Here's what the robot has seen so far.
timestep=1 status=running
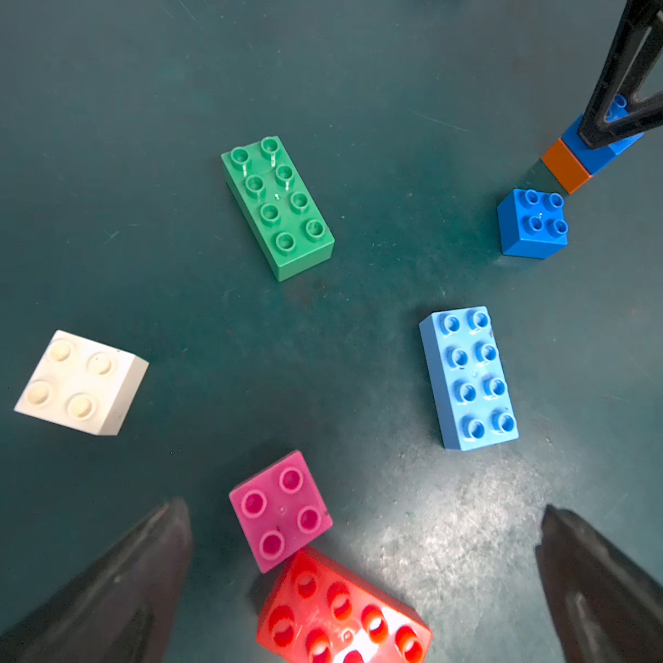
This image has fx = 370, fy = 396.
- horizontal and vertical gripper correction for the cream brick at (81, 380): 11.2 centimetres to the left, 0.4 centimetres up
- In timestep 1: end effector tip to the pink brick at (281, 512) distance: 6.5 centimetres
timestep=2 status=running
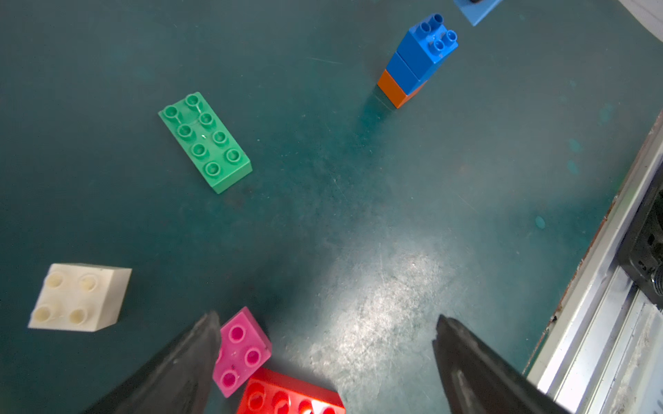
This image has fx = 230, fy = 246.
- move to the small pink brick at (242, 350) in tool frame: 5.1 centimetres to the left, 4.8 centimetres down, 2.3 centimetres forward
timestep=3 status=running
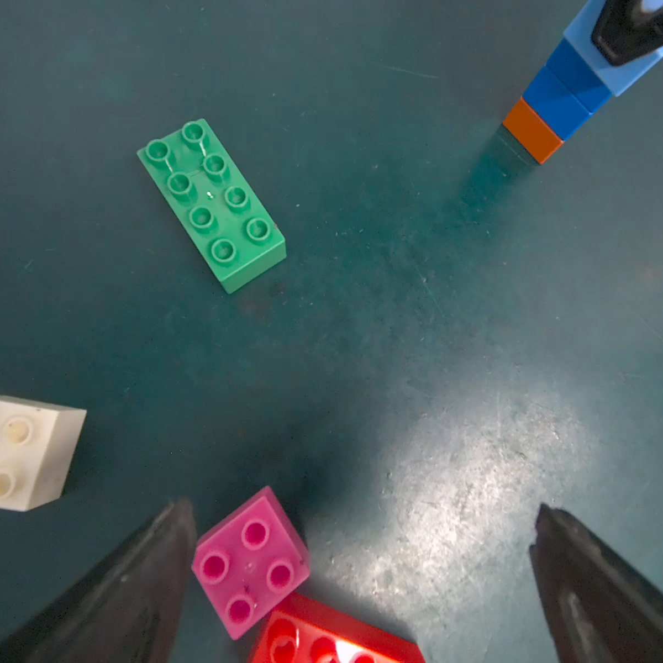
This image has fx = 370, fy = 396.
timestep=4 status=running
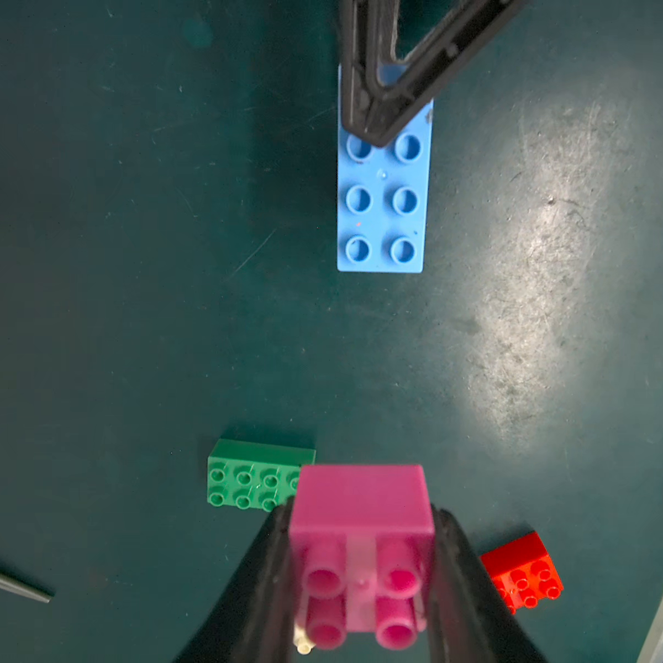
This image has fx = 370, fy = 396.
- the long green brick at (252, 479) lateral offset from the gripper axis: 6.9 centimetres to the left
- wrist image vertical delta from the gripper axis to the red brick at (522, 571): 16.5 centimetres down
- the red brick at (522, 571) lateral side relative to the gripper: right
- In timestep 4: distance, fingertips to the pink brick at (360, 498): 1.5 centimetres
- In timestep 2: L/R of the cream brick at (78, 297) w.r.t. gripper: left
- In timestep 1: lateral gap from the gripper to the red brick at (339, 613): 1.0 centimetres to the left
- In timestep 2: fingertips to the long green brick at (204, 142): 8.6 centimetres to the left, 5.0 centimetres up, 9.9 centimetres forward
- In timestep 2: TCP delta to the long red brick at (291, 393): 2.3 centimetres to the left, 7.1 centimetres down, 1.3 centimetres forward
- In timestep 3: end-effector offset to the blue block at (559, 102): 9.2 centimetres to the right, 9.6 centimetres up, 13.9 centimetres forward
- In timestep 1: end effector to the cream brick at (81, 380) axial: 5.8 centimetres
